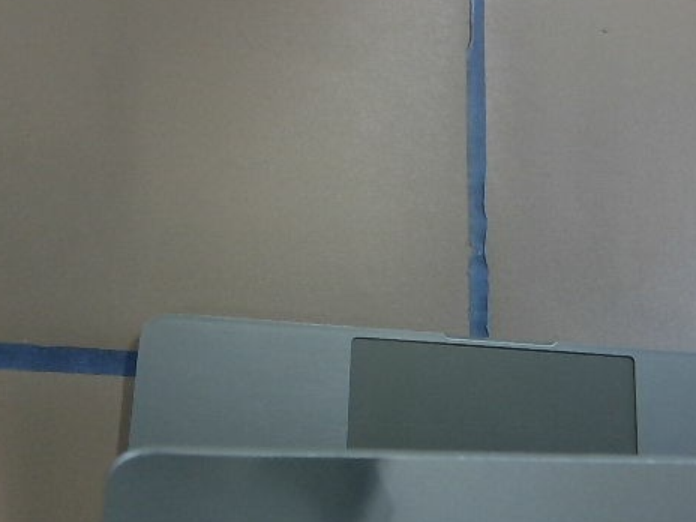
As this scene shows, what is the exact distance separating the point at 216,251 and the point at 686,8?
295 millimetres

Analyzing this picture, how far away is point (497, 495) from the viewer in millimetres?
194

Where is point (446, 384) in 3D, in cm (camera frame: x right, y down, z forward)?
(4.2, 5.3, 29.9)

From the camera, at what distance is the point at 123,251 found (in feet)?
0.93

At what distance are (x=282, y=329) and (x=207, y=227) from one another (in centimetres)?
5.4

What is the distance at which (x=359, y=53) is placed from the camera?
0.33 m

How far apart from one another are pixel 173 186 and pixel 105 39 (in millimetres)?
71

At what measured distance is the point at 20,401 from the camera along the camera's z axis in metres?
0.26

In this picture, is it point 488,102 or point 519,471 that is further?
point 488,102

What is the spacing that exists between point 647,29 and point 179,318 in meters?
0.29

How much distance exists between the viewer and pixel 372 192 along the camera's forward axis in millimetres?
318

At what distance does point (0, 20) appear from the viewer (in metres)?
0.29

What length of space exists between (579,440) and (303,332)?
5.25 inches

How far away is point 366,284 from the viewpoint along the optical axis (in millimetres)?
308

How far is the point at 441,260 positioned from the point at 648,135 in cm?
13.8

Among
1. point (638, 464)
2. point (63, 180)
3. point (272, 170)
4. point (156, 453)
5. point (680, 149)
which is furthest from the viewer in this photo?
point (680, 149)

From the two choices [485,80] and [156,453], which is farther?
[485,80]

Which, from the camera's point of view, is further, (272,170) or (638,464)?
(272,170)

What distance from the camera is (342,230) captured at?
31.1 centimetres

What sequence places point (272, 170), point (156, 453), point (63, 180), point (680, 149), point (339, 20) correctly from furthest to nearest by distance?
point (680, 149), point (339, 20), point (272, 170), point (63, 180), point (156, 453)

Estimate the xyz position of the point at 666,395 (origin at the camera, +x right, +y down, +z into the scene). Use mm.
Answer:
(149, 63, 326)

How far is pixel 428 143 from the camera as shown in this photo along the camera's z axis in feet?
1.08

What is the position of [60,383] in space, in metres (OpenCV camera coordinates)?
(-0.111, 0.047, 0.268)
